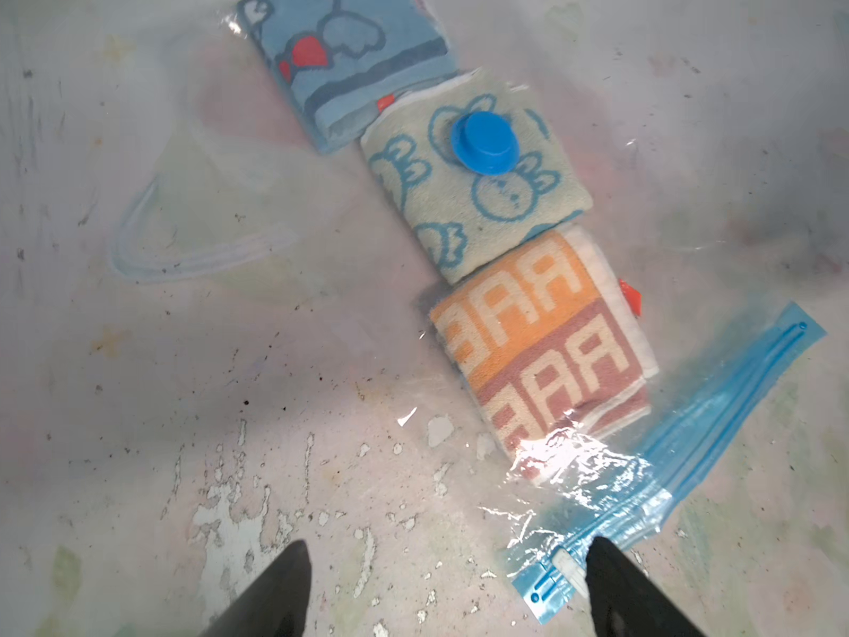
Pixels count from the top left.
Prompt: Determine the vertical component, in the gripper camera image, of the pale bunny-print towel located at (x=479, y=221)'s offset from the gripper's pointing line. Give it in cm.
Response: up by 4 cm

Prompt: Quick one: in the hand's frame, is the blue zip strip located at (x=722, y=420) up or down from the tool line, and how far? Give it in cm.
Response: down by 10 cm

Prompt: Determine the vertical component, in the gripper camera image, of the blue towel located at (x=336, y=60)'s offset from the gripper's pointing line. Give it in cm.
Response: up by 15 cm

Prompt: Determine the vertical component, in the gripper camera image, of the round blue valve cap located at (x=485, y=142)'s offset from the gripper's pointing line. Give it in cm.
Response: up by 9 cm

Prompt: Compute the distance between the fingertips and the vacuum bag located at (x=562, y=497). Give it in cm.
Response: ~19 cm

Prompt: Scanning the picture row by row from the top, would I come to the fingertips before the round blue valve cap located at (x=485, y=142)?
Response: no

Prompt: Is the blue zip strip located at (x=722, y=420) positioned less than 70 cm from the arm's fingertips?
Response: yes

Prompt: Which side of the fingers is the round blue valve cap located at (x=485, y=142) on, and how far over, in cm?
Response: right by 3 cm

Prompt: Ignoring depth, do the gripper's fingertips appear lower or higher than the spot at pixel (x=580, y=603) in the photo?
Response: higher

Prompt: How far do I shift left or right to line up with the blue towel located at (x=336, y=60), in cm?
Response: left by 9 cm

